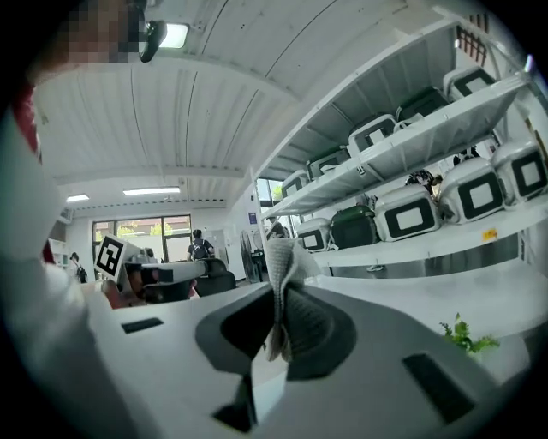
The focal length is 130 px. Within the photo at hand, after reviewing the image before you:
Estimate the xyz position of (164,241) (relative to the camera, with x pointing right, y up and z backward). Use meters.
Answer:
(-3.418, -0.720, -3.068)

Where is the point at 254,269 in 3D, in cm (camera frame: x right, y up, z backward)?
(-35.2, -75.4, -175.7)

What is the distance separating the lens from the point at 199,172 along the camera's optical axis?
2.306 m

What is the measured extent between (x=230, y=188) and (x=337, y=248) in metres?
3.555

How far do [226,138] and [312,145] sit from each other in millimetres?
1633

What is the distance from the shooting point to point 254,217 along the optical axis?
15.748 ft

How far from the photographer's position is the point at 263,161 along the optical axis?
227.5 cm

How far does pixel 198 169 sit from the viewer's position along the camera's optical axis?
2294mm

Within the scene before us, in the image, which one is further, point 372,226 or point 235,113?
point 235,113

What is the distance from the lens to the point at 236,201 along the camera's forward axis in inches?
154.45

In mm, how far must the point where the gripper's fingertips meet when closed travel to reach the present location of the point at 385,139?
619

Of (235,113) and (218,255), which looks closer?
(235,113)

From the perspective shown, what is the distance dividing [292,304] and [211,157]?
2.760m

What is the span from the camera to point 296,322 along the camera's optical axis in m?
0.078

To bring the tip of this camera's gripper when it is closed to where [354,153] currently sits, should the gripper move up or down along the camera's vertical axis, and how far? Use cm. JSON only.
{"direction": "up", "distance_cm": 41.1}

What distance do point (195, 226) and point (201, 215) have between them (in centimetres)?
42.0

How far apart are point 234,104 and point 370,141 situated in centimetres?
171.1

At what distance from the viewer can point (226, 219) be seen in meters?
4.169

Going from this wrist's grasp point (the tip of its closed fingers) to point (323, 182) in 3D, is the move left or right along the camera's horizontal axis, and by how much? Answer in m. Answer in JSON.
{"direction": "right", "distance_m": 0.239}

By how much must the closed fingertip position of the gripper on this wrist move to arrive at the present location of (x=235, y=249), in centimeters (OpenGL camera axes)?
(-135.8, -97.7, -376.4)

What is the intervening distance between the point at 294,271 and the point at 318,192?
0.856 metres

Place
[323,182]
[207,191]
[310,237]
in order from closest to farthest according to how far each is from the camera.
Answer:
[323,182] < [310,237] < [207,191]

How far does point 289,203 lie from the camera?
0.877m

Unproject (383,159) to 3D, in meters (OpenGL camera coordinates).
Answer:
(0.504, 0.283, -0.493)

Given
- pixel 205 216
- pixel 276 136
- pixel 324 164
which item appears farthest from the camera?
pixel 205 216

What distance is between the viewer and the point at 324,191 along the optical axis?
88.5 cm

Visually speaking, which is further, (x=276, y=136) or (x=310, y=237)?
(x=276, y=136)
